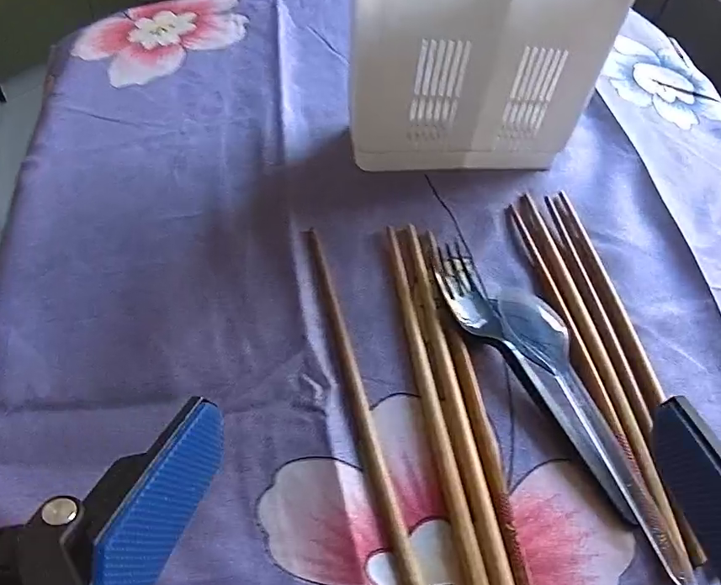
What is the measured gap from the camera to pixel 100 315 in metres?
0.250

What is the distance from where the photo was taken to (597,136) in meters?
0.337

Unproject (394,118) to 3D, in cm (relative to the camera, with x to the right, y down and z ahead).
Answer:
(1.7, -9.4, 26.8)

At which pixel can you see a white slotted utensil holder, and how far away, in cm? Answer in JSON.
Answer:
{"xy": [484, 38], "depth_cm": 22.3}

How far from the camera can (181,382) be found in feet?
0.768

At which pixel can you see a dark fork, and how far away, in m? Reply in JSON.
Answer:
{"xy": [470, 297], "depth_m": 0.258}

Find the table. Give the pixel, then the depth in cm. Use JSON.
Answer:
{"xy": [146, 231], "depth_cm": 27.9}

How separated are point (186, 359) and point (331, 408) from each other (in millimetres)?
75

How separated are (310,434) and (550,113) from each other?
0.708 feet

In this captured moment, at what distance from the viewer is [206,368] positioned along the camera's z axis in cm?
23.9

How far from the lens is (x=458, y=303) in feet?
0.839

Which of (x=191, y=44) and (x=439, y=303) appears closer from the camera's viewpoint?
(x=439, y=303)

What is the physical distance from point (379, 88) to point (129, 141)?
0.593 ft

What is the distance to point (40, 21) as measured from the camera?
1272 mm

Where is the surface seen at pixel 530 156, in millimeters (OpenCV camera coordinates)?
(105, -85, 303)

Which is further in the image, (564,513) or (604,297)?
(604,297)

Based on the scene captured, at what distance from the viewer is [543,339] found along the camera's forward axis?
0.252m

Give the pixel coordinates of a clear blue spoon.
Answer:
(538, 336)

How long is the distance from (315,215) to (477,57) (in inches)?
4.84

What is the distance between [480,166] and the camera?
0.309 meters

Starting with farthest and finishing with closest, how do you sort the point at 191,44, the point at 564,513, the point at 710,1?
the point at 710,1, the point at 191,44, the point at 564,513
